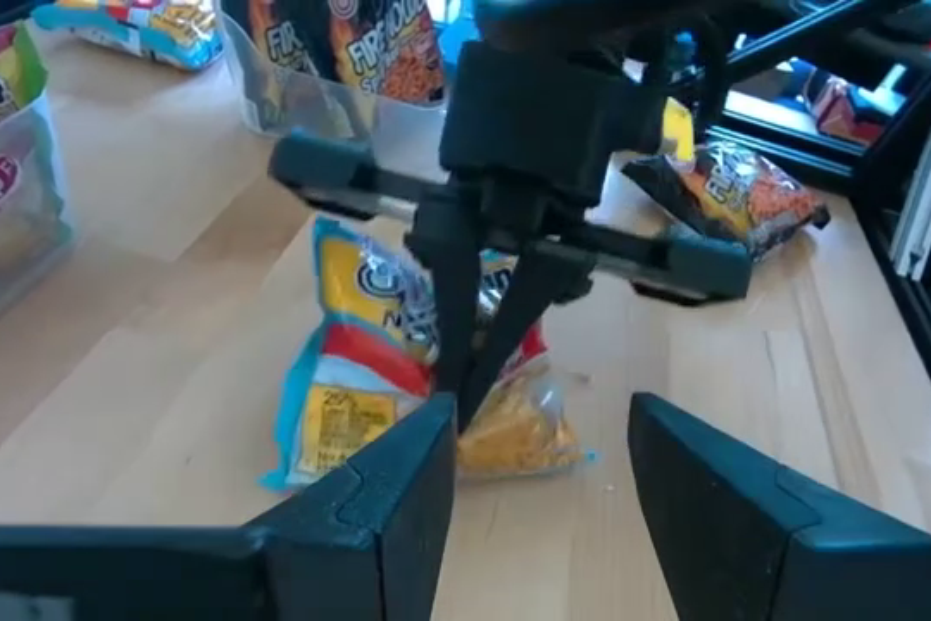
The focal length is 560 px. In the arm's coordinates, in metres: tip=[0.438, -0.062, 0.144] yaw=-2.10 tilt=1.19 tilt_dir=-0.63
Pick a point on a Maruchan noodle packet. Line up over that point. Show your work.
Maruchan noodle packet: at (385, 371)
Going straight down, the gripper lands: below the picture
Offset right in the picture ≈ -0.032 m
Offset up in the picture ≈ 0.087 m
Picture right, in the arm's axes = (cos(yaw), sin(yaw)) = (cos(-2.10), sin(-2.10)) = (-0.505, -0.863)
Picture up, in the arm's axes = (-sin(yaw), cos(yaw)) = (0.863, -0.505)
Move = offset right · picture right + offset up · picture up = -0.032 · (-0.505, -0.863) + 0.087 · (0.863, -0.505) = (0.091, -0.016) m
Target = tip + move = (0.438, -0.062) + (0.091, -0.016) = (0.529, -0.078) m
Distance to move = √(0.091² + (-0.016)²) = 0.092 m
Already lined up (within 0.02 m)? 0.092 ≥ 0.02, so no
